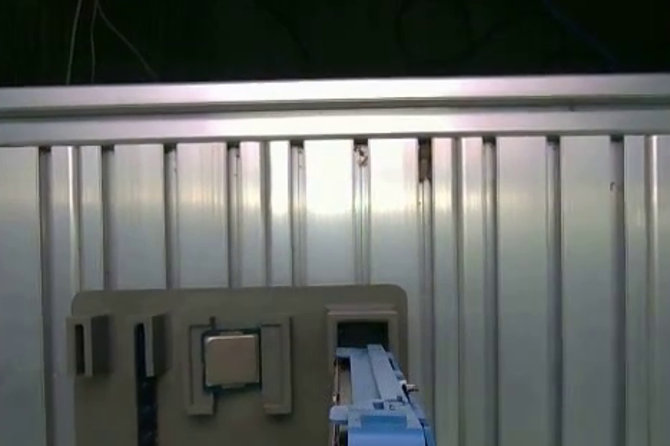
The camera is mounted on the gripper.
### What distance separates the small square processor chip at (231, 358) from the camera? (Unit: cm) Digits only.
34.0

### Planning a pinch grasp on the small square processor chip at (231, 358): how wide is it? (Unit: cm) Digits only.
3.3

